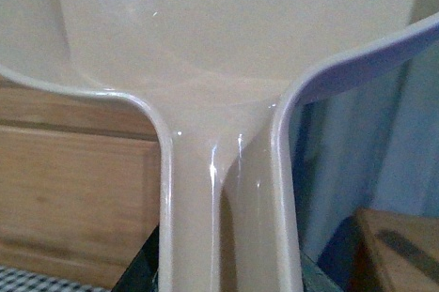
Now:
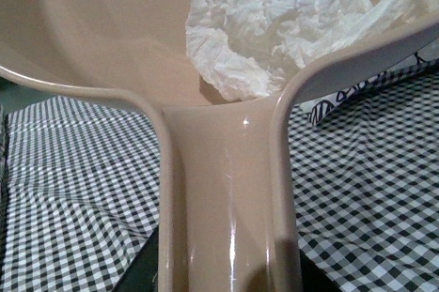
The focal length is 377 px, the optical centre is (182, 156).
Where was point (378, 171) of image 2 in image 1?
hidden
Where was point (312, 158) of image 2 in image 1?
hidden
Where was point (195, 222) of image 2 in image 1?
moved
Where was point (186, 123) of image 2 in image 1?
moved
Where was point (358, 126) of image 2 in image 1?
hidden
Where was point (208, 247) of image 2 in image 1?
moved
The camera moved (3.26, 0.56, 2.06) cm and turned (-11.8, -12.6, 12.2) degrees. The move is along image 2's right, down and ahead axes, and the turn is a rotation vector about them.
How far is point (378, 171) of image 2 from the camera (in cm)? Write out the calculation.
Match in image 1: hidden, so can't triangulate
Depth by eye: about 59.8 cm
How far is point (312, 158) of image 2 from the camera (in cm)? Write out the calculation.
Match in image 1: hidden, so can't triangulate
Depth by eye: about 68.0 cm
